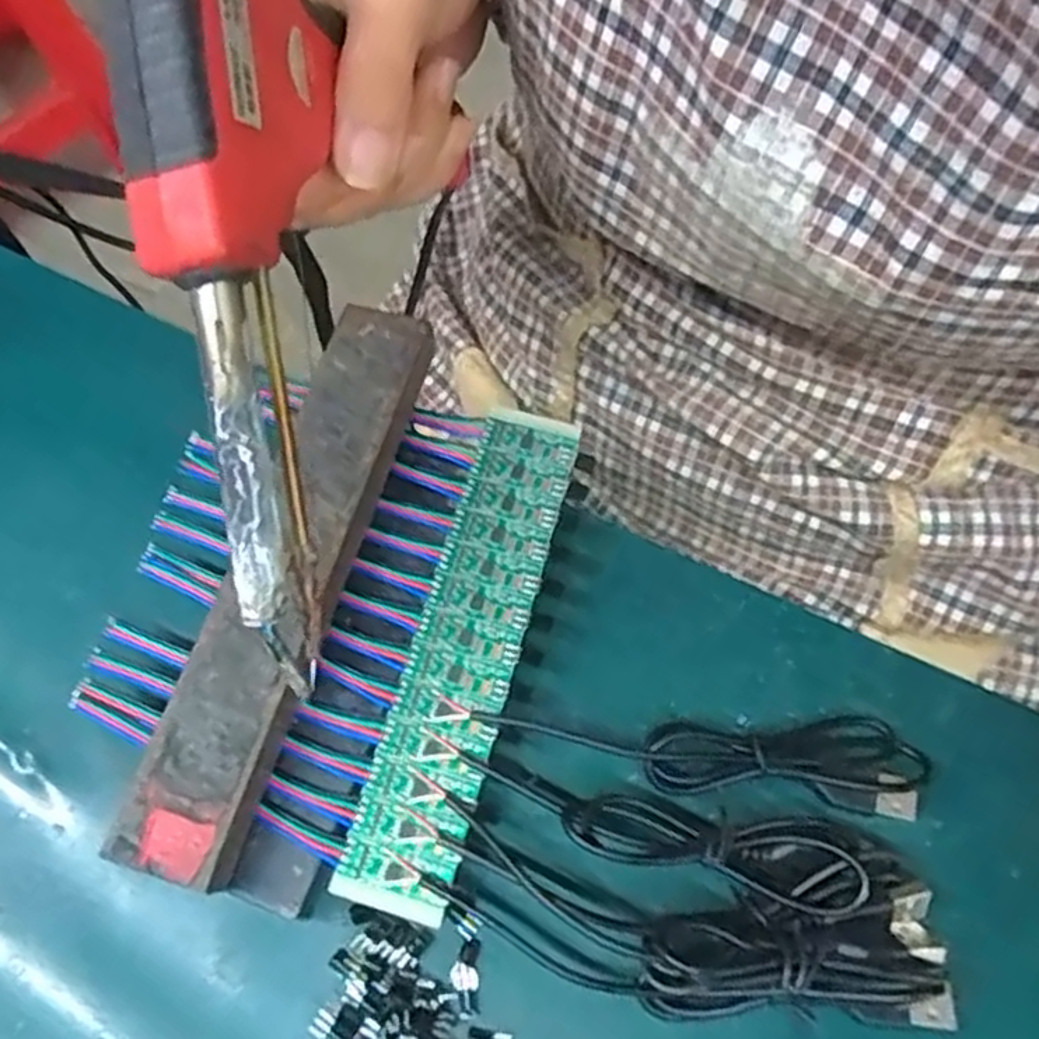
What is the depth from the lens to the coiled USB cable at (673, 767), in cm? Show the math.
Edge pixels: (476, 718), (931, 767)
Actual span across the view ≈ 13.8 cm
Span in pixels = √((931 - 476)² + (767 - 718)²) = 458 px
Focal length ≈ 920 px
Distance from the camera = focal length · actual span / span in pixels = 920 · 13.8 / 458 = 27.7 cm
